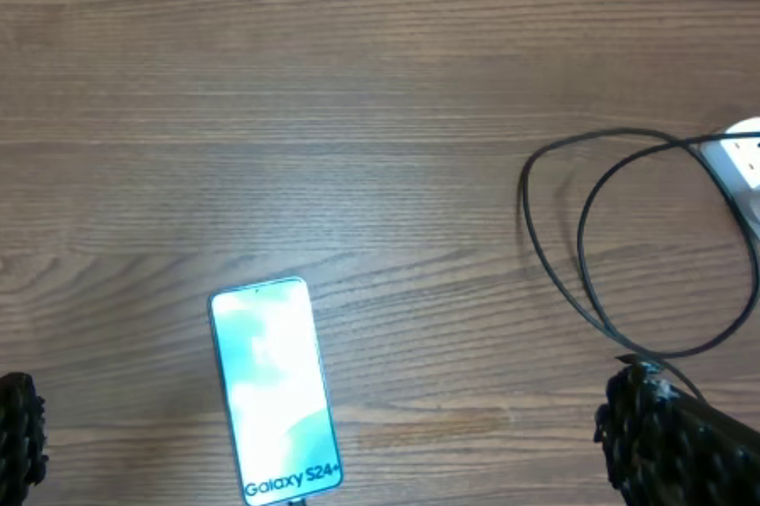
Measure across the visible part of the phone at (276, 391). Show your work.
Real size ≈ 7.5 cm
Opposite edges: (225, 401), (323, 382)
Apparent size = √((323 − 225)² + (401 − 382)²) = 100 px
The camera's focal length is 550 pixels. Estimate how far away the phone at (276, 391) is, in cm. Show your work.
Depth = focal length × real size / apparent size = 550 × 7.5 / 100 = 41.2 cm
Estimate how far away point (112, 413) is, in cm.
39.9
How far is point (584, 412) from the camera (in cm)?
45.8
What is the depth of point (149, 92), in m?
0.452
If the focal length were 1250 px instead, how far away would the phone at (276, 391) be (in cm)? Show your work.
Depth = focal length × real size / apparent size = 1250 × 7.5 / 100 = 93.8 cm
